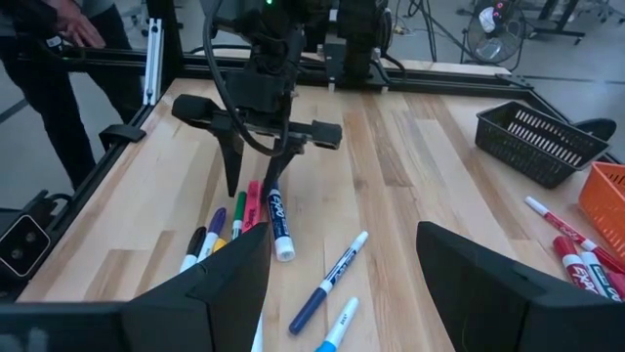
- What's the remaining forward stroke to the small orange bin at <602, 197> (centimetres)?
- approx. 25.7cm
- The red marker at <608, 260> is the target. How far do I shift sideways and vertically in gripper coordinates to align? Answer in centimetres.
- 31.9cm right and 15.5cm down
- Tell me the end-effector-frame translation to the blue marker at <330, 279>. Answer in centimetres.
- 0.5cm right, 14.3cm down and 15.5cm forward
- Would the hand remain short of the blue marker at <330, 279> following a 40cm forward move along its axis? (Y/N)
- N
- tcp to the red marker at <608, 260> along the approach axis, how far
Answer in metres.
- approx. 0.201m
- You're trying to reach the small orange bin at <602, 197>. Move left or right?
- right
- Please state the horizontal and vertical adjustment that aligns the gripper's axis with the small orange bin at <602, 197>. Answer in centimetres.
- 34.3cm right and 10.2cm down
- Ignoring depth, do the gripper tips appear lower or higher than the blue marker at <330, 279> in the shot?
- higher
